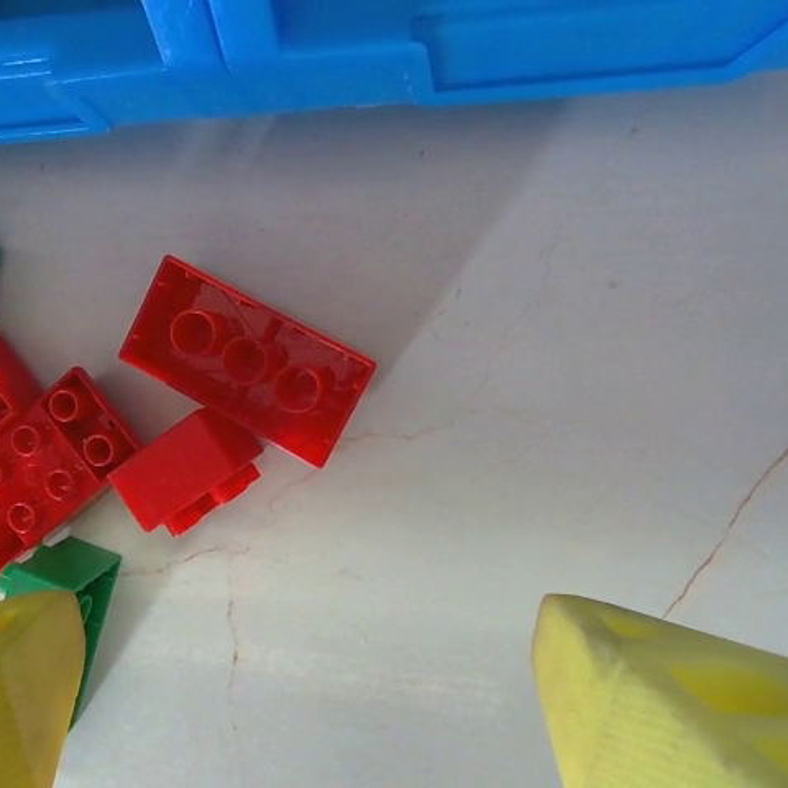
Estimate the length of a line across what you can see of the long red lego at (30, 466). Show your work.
True size: about 3.3 cm
Edges: (1, 431), (73, 516)
Size in the image = sqrt((73 - 1)^2 + (516 - 431)^2) = 111 px
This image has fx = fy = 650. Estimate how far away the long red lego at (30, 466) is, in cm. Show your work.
Depth = focal length * true size / size in the image = 650 * 3.3 / 111 = 19.3 cm
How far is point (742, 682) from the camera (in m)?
0.071
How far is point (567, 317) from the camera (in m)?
0.178
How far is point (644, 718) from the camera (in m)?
0.066
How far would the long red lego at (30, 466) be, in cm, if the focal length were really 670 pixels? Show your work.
Depth = focal length * true size / size in the image = 670 * 3.3 / 111 = 19.9 cm
